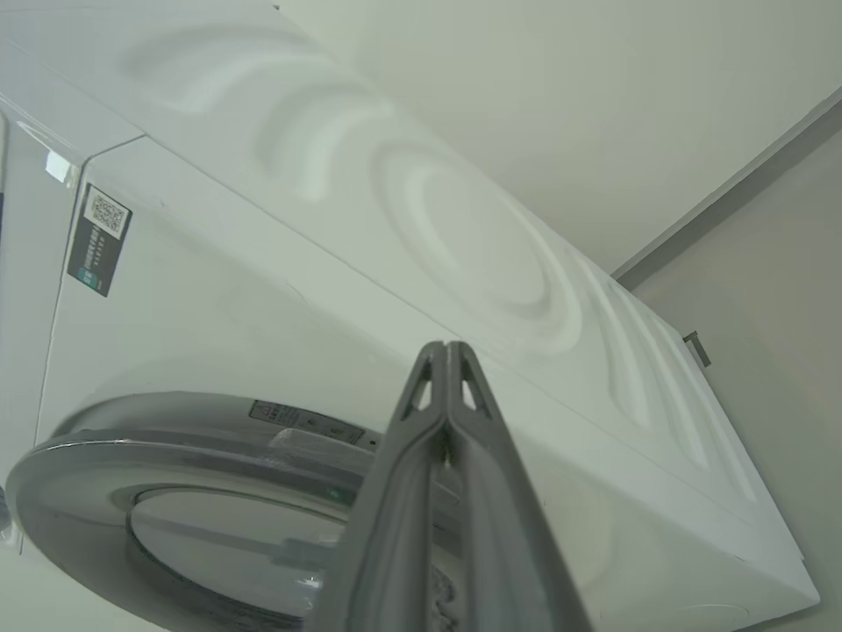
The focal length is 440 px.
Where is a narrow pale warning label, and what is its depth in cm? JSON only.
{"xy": [105, 216], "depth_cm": 20.2}
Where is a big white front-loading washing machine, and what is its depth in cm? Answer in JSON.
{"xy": [196, 235], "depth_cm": 20.6}
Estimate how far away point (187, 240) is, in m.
0.207
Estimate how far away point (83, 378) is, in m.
0.272
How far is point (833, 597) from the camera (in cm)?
38.7
